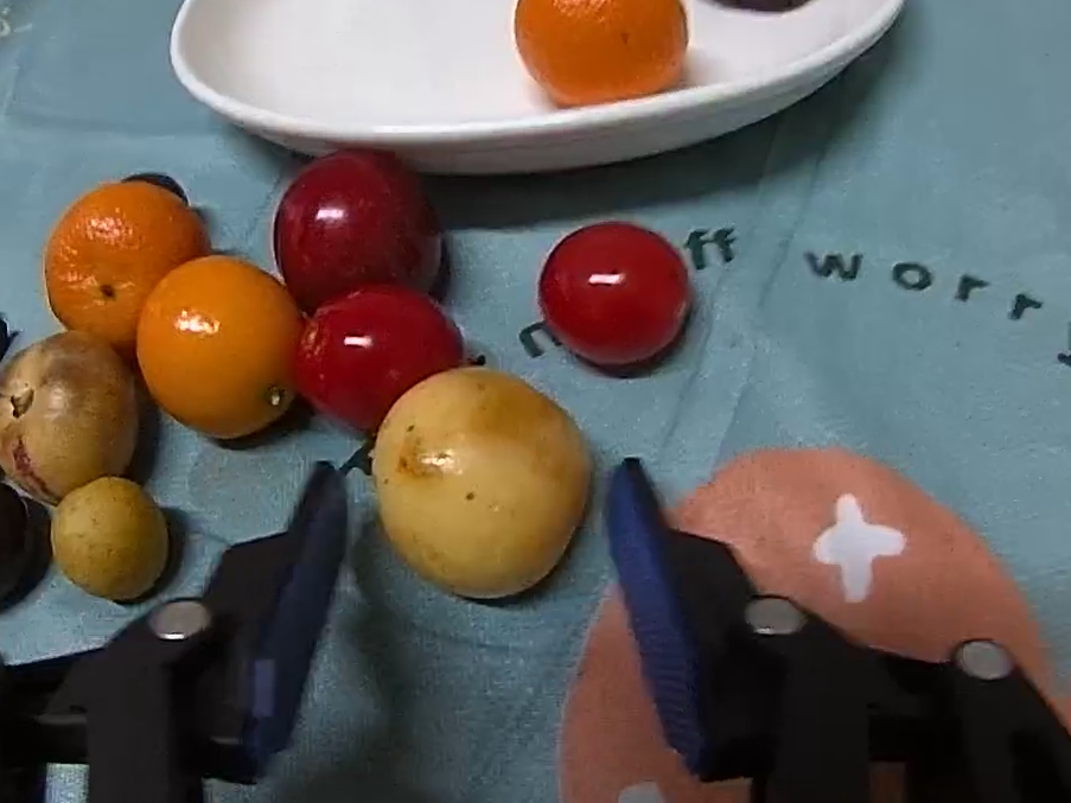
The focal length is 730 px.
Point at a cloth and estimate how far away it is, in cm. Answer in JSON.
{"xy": [1057, 348], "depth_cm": 11.7}
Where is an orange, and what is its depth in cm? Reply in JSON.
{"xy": [221, 326], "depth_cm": 13.7}
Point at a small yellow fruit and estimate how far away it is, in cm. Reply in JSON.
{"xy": [108, 529], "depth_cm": 12.3}
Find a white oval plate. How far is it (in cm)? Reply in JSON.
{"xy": [358, 21], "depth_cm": 26.4}
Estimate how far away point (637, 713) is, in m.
0.100
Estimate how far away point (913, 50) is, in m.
0.190
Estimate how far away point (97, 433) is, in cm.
13.8
